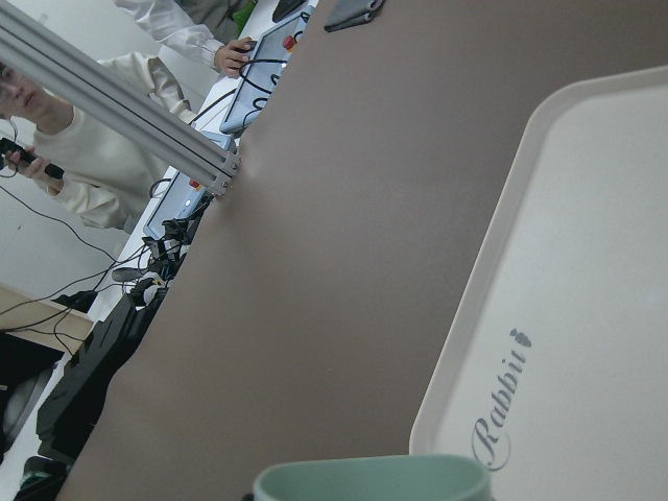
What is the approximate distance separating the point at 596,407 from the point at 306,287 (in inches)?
11.69

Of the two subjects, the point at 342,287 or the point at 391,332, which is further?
the point at 342,287

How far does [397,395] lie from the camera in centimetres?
36.4

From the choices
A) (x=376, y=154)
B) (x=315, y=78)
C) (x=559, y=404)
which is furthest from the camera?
(x=315, y=78)

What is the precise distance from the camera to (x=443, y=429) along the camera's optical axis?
0.325 meters

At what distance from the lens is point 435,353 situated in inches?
14.05

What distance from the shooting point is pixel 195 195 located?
1.056m

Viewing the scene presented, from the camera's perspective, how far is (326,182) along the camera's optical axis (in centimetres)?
56.8

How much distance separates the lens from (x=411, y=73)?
545mm

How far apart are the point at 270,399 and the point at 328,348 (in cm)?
8.0

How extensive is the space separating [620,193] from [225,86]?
47.43 inches

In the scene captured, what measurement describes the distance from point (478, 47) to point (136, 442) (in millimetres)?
599

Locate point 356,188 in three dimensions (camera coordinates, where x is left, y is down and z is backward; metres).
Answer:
(-0.023, -0.070, -0.520)

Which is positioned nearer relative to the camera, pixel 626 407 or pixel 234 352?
pixel 626 407

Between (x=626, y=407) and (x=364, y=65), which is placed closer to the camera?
(x=626, y=407)

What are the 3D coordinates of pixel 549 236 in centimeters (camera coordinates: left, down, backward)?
(-14.7, -1.2, -33.1)

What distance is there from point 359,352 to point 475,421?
0.402 ft

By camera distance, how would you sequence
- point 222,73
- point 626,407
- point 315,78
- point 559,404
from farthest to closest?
point 222,73, point 315,78, point 559,404, point 626,407

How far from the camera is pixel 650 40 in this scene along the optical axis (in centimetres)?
34.8

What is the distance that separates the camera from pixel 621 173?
1.033 ft

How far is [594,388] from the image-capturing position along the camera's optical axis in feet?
0.887

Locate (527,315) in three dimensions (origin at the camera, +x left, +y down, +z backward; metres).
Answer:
(-0.126, 0.041, -0.317)

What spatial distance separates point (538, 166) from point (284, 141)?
406mm
